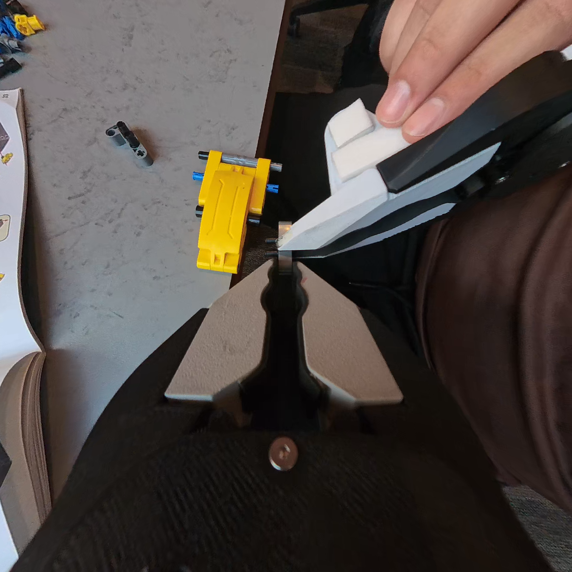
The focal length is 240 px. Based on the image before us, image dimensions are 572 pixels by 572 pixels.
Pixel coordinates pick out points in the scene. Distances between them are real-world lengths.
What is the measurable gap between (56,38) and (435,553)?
1.076 feet

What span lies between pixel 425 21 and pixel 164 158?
0.505ft

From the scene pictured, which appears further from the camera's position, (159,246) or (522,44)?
(159,246)

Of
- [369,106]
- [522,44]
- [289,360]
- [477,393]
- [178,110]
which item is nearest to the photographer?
[522,44]

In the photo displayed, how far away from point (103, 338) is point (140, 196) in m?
0.09

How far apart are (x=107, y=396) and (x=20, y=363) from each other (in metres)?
0.04

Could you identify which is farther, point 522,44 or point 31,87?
point 31,87

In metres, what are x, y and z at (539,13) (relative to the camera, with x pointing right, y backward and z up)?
(0.081, -0.076, 0.087)

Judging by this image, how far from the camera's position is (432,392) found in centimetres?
6.6

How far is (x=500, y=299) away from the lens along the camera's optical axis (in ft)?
0.57

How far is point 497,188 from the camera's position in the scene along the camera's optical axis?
0.12 m

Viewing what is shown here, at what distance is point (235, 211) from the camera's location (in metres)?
0.14

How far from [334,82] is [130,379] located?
134.5 cm

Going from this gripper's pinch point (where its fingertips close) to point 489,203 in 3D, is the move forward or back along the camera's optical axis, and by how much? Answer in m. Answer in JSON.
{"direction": "forward", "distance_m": 0.046}

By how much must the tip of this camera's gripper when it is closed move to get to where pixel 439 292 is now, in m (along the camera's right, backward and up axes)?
(0.140, -0.066, -0.021)

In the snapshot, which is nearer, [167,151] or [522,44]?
[522,44]

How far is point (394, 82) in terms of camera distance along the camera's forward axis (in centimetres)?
10.0

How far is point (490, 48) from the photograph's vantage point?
8.4cm

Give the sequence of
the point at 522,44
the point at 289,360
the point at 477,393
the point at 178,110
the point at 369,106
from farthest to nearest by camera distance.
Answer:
1. the point at 369,106
2. the point at 477,393
3. the point at 178,110
4. the point at 289,360
5. the point at 522,44

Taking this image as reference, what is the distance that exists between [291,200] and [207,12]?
6.11 inches

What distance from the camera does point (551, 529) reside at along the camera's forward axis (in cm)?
72.6

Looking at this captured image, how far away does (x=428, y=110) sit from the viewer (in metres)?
0.09

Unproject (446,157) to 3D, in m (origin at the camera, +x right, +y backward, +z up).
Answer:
(0.057, -0.085, 0.046)

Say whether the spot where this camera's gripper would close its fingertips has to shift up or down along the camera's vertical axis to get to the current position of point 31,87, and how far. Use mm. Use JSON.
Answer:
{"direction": "up", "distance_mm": 124}

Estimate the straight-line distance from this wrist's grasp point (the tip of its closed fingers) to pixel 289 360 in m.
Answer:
0.06

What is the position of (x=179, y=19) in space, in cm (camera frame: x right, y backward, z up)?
(-8.3, -18.7, 20.7)

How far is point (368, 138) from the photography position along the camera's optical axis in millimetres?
112
